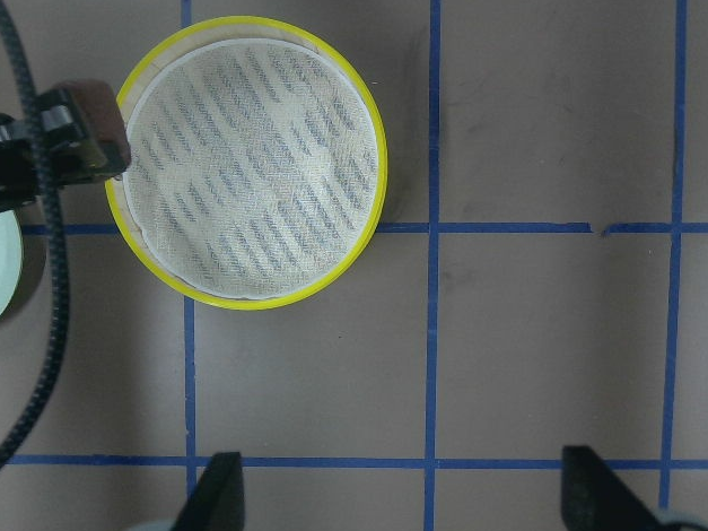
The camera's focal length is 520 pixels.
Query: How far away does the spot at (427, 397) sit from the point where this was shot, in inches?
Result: 20.7
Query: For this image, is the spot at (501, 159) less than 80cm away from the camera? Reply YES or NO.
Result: YES
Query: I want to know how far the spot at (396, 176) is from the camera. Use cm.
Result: 51.1
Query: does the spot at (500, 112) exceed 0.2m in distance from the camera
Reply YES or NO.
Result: YES
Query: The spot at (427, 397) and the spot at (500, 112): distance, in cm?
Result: 29.0
